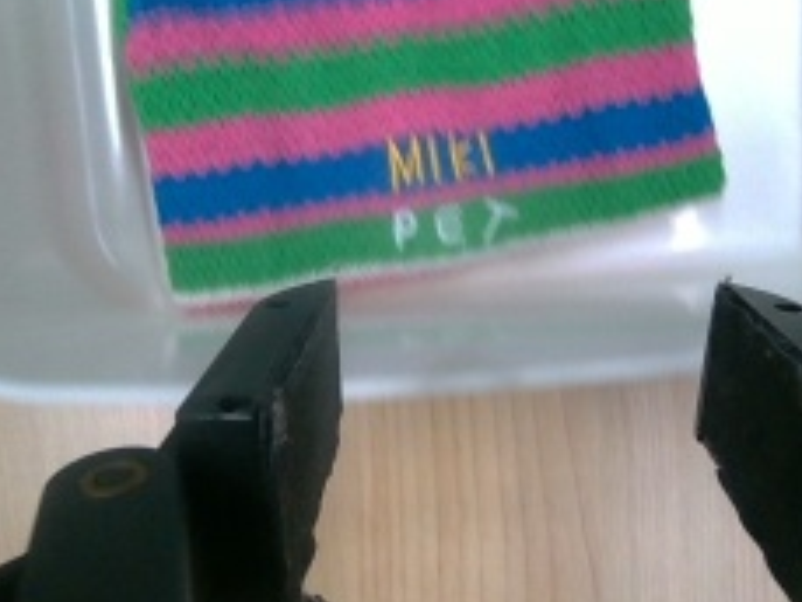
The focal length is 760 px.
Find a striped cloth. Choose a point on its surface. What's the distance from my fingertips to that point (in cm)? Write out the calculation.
Where the fingertips would meet: pixel (507, 351), depth ≈ 11.2 cm
Striped cloth: pixel (418, 99), depth ≈ 21.6 cm
Ahead = object depth − fingertip depth = 21.6 − 11.2 = 10.4 cm
Right of the fingertips ≈ -1.7 cm
Down from the fingertips ≈ -6.6 cm
Total distance = √(ahead² + right² + down²) = √(10.4² + (-1.7)² + (-6.6)²) = 12.4 cm
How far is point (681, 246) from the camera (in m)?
0.244
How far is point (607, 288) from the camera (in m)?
0.244
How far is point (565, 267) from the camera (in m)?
0.242
